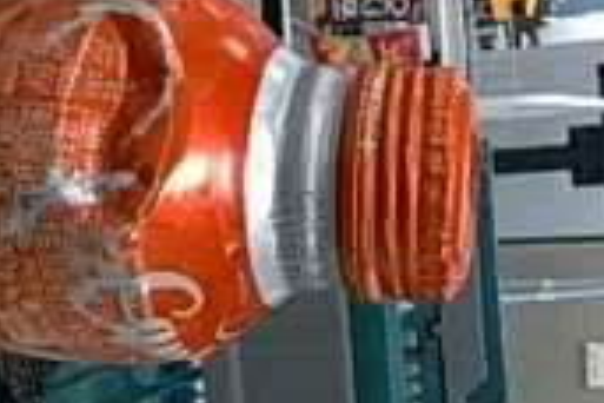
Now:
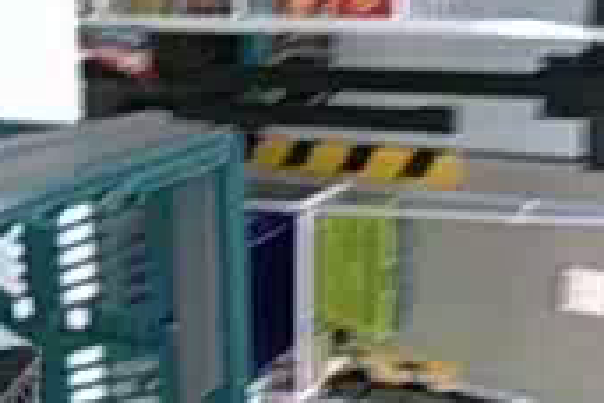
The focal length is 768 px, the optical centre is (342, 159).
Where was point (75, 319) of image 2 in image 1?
hidden
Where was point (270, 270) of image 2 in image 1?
hidden
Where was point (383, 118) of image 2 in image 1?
hidden
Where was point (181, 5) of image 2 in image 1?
hidden
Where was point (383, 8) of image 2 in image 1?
hidden
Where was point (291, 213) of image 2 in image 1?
hidden
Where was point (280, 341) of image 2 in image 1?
out of view
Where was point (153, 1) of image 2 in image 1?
hidden
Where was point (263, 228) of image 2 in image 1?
hidden
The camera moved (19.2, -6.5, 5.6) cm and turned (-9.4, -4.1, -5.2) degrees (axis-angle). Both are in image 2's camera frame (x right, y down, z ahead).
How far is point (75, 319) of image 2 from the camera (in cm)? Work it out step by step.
In image 1: hidden, so can't triangulate
Estimated depth ≈ 49.1 cm
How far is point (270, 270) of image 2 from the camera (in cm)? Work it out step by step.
In image 1: hidden, so can't triangulate
Estimated depth ≈ 206.3 cm
